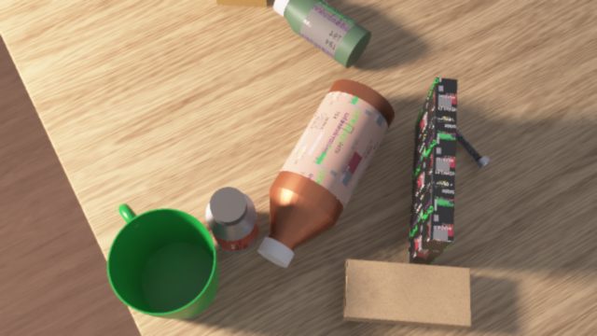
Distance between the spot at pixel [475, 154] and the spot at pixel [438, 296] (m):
0.150
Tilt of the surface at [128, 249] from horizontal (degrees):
86
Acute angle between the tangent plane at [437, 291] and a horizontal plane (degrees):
0
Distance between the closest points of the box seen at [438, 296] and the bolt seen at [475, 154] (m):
0.103
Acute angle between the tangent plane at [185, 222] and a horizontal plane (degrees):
86
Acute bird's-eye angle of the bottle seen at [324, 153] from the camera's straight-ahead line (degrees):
28
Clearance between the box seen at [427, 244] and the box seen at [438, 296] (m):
0.004
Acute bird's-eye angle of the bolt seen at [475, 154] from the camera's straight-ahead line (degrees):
38
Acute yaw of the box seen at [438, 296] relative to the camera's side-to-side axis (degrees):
4
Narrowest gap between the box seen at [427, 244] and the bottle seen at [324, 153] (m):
0.025
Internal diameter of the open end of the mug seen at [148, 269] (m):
0.082
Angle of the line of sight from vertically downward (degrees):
20
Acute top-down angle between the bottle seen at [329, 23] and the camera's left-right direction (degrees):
38
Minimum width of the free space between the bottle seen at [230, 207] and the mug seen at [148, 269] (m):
0.006
